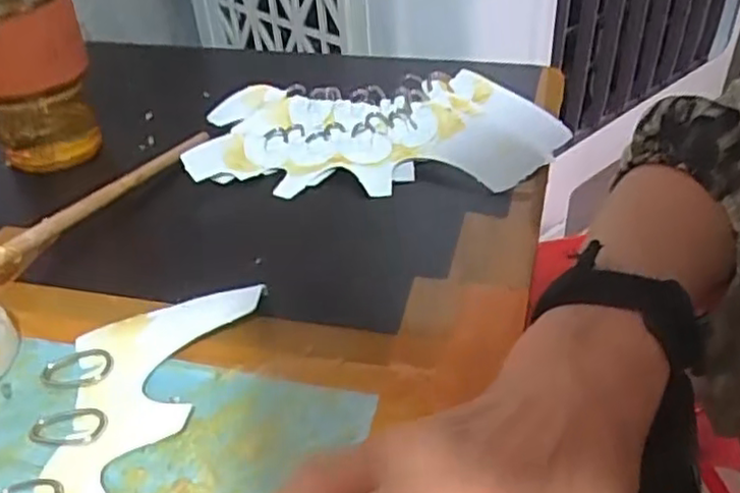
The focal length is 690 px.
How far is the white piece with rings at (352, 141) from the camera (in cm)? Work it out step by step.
Endpoints: (182, 154), (572, 136)
Physical span ≈ 27.3 cm
Span in the image = √((572 - 182)² + (154 - 136)²) = 390 px
Depth = focal length × physical span / span in the image = 690 × 27.3 / 390 = 48.3 cm
